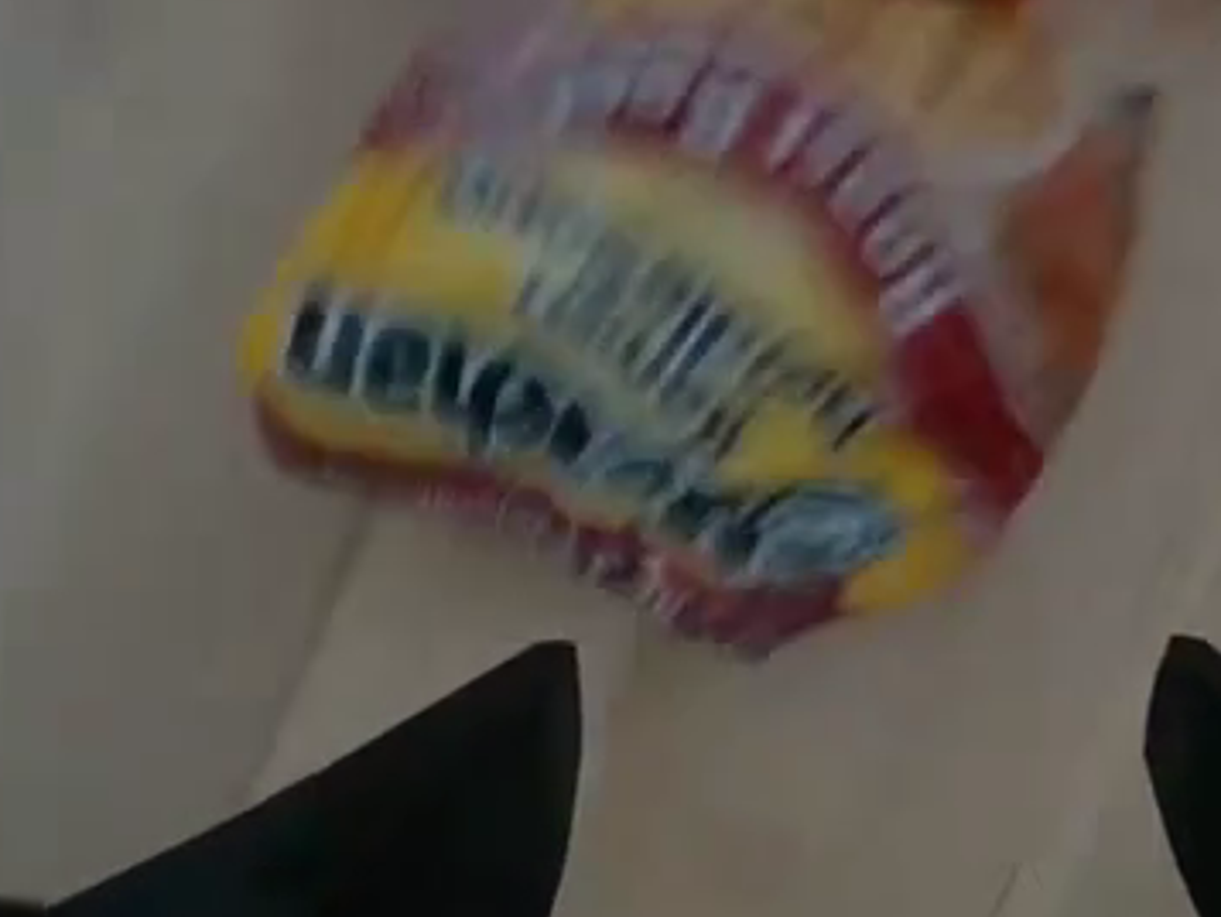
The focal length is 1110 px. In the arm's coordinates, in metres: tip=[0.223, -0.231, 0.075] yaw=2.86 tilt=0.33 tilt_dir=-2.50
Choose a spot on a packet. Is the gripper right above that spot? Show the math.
Packet: at (682, 316)
Where the gripper would land: (789, 617)
Offset right in the picture ~ -0.015 m
Offset up in the picture ~ 0.040 m
Picture right, in the arm's axes = (cos(yaw), sin(yaw)) = (cos(2.86), sin(2.86)) = (-0.961, 0.278)
Picture up, in the arm's axes = (-sin(yaw), cos(yaw)) = (-0.278, -0.961)
Move = offset right * picture right + offset up * picture up = -0.015 * (-0.961, 0.278) + 0.040 * (-0.278, -0.961) = (0.003, -0.043) m
Target = tip + move = (0.223, -0.231) + (0.003, -0.043) = (0.226, -0.274) m
Distance to move = sqrt(0.003**2 + (-0.043)**2) = 0.043 m
Lined up (within 0.02 m)? 0.043 >= 0.02, so no
